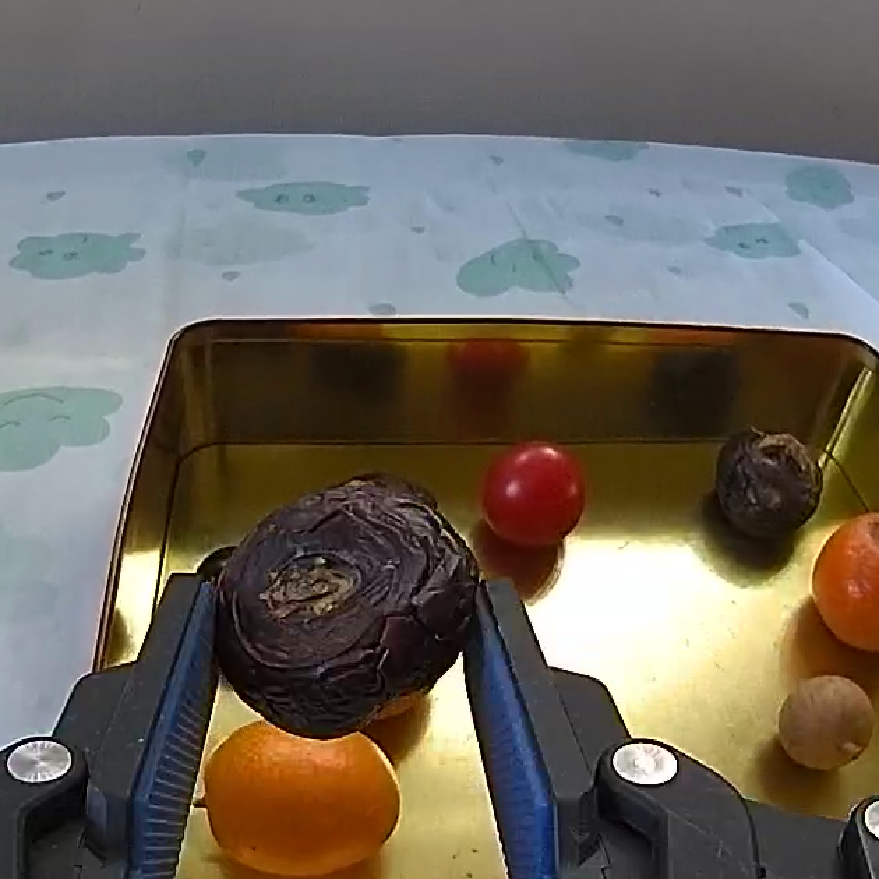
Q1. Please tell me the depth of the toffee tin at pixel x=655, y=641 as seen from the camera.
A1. 21.9 cm.

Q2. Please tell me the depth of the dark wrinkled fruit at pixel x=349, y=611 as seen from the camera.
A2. 10.7 cm.

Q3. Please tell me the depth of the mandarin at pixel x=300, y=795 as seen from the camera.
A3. 15.2 cm.

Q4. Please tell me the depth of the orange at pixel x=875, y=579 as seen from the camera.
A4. 19.9 cm.

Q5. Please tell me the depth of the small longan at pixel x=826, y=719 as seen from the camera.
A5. 17.1 cm.

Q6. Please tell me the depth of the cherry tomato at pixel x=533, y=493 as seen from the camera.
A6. 23.4 cm.

